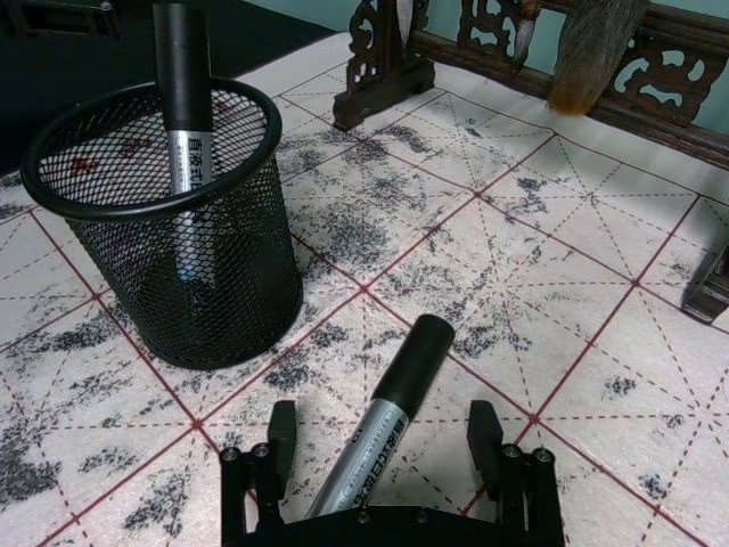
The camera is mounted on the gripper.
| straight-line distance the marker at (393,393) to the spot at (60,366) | 15.6 cm |
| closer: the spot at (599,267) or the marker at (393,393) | the marker at (393,393) |
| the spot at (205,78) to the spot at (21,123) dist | 24.7 cm |
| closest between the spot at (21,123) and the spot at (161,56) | the spot at (161,56) |
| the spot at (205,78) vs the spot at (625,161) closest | the spot at (205,78) |
